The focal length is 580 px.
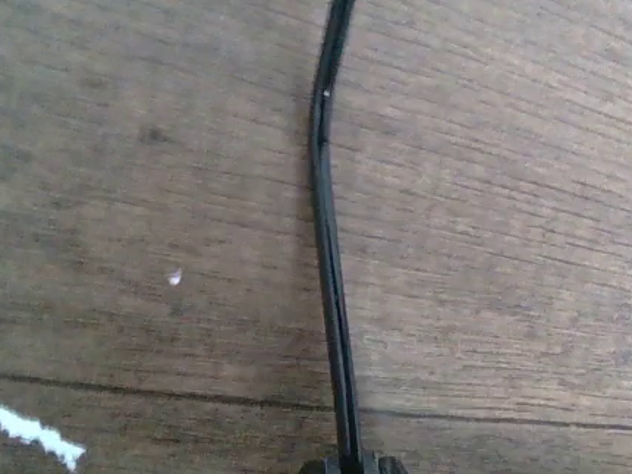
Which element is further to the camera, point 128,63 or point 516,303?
point 516,303

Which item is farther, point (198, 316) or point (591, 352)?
point (591, 352)

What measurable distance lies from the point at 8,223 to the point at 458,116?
69 millimetres

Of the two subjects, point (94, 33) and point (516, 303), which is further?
point (516, 303)

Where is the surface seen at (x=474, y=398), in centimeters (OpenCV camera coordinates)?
(2.9, 3.0, 10.2)

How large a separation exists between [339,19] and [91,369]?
63 millimetres

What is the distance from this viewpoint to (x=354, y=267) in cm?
9.3

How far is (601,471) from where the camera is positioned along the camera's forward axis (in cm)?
11.3

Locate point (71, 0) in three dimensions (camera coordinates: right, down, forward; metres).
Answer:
(-0.032, -0.031, 0.079)

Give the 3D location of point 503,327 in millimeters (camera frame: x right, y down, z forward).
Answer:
(34, 17, 103)

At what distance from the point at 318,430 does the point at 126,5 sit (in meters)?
0.07

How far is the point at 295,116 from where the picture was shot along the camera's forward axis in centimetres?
8.8

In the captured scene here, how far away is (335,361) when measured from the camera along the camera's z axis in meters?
0.09

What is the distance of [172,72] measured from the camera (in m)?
0.08

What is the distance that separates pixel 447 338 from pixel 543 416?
0.092 feet

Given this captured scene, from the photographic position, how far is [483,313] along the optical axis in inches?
3.98

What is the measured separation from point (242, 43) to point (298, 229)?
0.092 ft

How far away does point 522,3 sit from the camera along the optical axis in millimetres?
98

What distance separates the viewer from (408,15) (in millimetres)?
92

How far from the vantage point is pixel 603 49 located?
0.341ft

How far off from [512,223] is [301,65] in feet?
0.15
